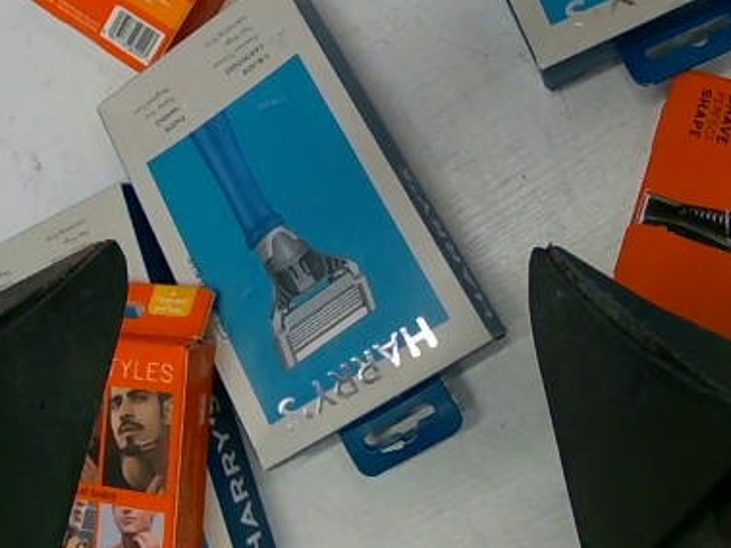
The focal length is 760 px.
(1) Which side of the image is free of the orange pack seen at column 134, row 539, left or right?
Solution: Right
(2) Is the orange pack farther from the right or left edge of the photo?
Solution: Right
